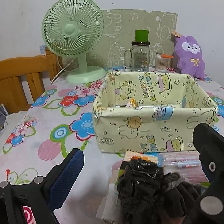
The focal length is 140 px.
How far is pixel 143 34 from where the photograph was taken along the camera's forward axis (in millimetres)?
476

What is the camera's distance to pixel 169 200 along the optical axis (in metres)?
0.137

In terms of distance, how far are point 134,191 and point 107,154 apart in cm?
12.2

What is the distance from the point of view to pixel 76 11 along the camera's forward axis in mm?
364

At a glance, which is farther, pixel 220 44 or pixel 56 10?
pixel 220 44

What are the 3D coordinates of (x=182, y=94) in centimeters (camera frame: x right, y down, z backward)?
(16.9, -4.4, -31.8)

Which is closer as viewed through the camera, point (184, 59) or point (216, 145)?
point (216, 145)

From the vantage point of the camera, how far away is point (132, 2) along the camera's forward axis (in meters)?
0.506

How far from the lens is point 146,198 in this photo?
5.00 inches

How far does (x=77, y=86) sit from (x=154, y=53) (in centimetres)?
39.6

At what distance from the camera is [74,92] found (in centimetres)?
48.1

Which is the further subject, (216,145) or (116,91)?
(116,91)

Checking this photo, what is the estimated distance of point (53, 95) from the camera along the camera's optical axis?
1.567 feet

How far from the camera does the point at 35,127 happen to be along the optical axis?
333 millimetres

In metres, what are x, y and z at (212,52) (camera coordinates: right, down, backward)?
(0.519, -0.328, -0.587)

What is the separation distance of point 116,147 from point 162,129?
0.082 meters

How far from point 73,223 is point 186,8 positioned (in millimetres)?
827
